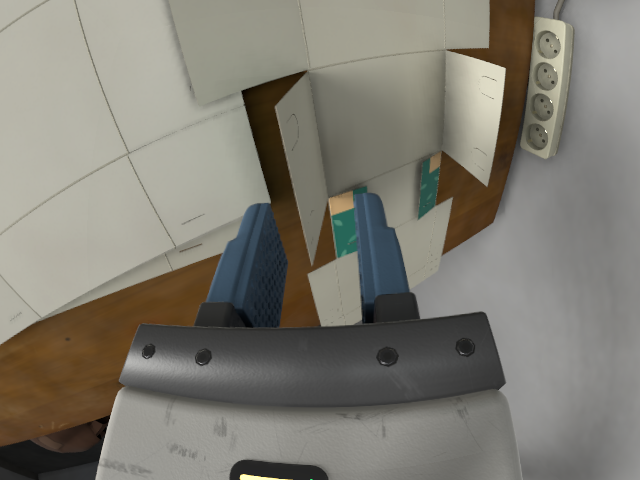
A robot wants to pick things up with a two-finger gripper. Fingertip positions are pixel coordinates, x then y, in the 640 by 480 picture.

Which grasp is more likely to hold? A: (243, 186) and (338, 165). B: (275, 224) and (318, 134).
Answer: A

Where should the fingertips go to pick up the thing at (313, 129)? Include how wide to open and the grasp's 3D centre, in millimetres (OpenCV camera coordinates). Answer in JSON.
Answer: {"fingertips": [[256, 184], [326, 155]], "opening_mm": 49, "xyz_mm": [-17, -43, 177]}

